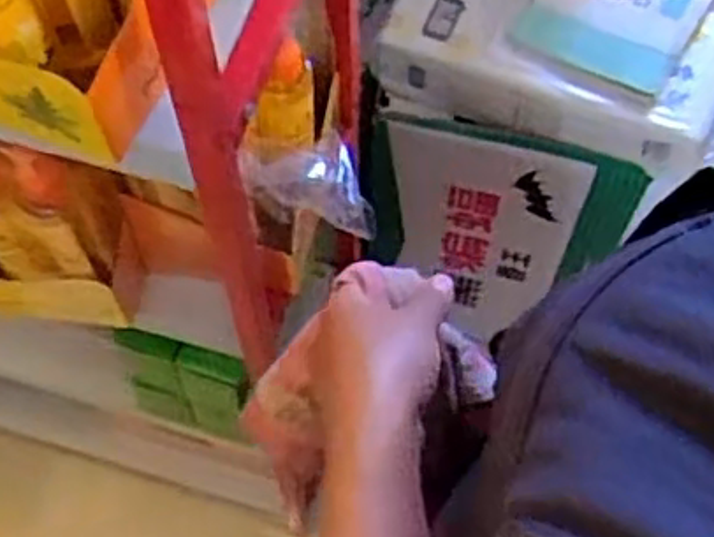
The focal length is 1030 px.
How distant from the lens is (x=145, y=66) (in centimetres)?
54.1

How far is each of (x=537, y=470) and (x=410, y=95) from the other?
883mm

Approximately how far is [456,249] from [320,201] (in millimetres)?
601

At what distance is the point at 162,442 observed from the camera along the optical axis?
4.289ft

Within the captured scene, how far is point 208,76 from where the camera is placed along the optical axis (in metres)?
0.54

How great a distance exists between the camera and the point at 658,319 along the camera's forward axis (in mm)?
252

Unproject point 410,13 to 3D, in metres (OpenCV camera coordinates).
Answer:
(0.055, -0.260, 1.041)

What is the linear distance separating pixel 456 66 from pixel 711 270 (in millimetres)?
783

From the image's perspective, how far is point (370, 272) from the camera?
0.56 metres

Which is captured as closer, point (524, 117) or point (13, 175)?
point (13, 175)

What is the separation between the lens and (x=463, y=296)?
138.5 cm

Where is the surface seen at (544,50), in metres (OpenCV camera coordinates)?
(0.186, -0.217, 1.013)

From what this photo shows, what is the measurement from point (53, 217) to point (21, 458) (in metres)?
1.03

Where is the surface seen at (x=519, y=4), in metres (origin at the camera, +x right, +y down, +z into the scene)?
(0.165, -0.268, 1.034)

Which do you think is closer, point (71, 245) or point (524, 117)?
point (71, 245)

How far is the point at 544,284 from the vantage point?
129.5 centimetres

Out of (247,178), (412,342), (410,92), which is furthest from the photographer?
(410,92)

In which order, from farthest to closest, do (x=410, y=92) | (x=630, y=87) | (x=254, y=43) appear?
(x=410, y=92) > (x=630, y=87) > (x=254, y=43)

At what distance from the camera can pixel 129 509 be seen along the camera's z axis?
1.67m

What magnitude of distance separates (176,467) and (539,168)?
0.62 m

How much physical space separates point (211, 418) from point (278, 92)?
419 millimetres

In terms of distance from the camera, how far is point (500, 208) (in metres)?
1.16
